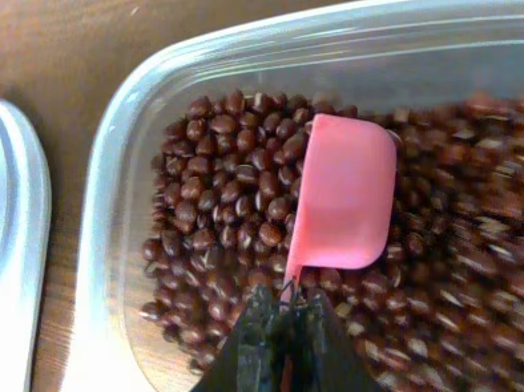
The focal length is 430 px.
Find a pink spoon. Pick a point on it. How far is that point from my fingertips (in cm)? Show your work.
Where the fingertips would meet: at (296, 310), depth ≈ 9.5 cm
Pink spoon: at (341, 233), depth ≈ 10.8 cm
Ahead = object depth - fingertip depth = 10.8 - 9.5 = 1.3 cm
Right of the fingertips ≈ 1.1 cm
Down from the fingertips ≈ -1.5 cm
Total distance = √(ahead² + right² + down²) = √(1.3² + 1.1² + (-1.5)²) = 2.3 cm
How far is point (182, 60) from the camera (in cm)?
12.7
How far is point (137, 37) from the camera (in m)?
0.25
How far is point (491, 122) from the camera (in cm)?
11.3
